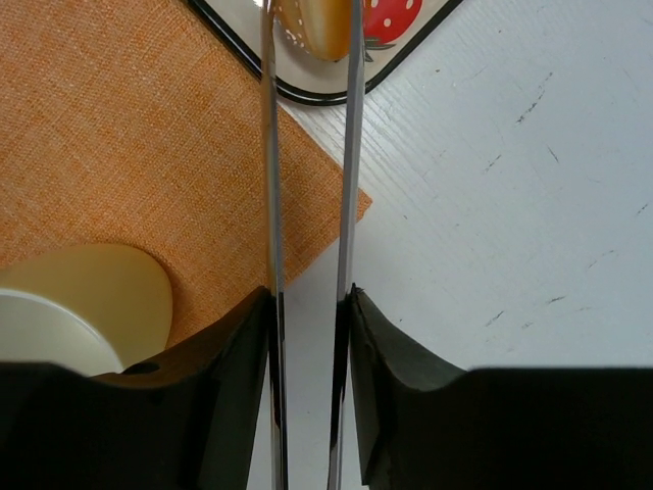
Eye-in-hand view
Question: If a sheet were pulled sideways across the picture so it covered the round golden bun near x=316, y=25 before the yellow cup near x=87, y=308, which side would it come from, right or left?
Answer: Right.

Question: If the camera were pointing due south, would the round golden bun near x=316, y=25 be west or east of the yellow cup near x=87, y=308?
Answer: West.

Question: A horizontal line sweeps down the photo from the top edge. Which of the round golden bun near x=316, y=25 or the yellow cup near x=87, y=308 does it touch first?
Answer: The round golden bun.

